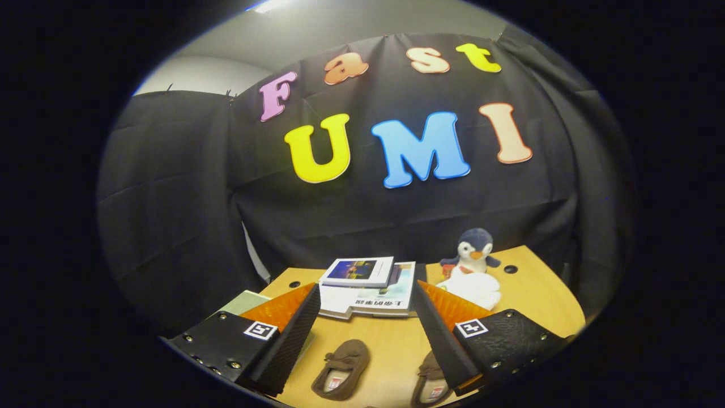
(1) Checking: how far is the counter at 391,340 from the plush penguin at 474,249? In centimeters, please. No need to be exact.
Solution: 33
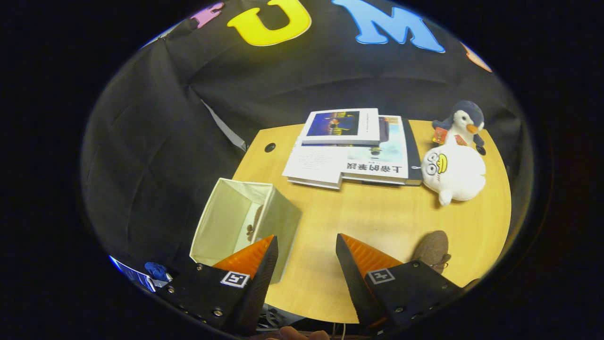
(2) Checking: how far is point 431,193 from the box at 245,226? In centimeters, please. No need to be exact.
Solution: 57
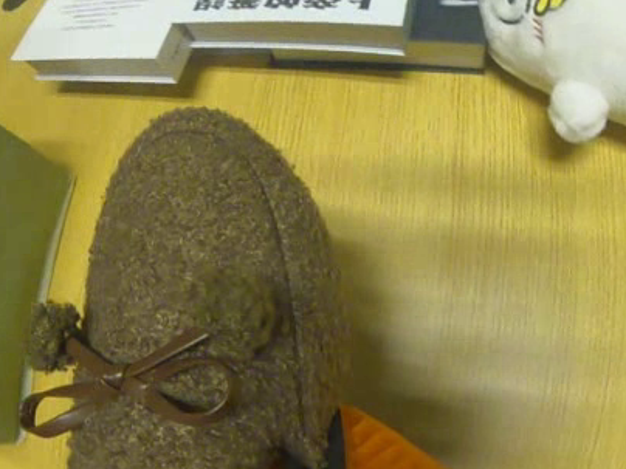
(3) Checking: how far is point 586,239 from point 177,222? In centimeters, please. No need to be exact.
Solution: 26
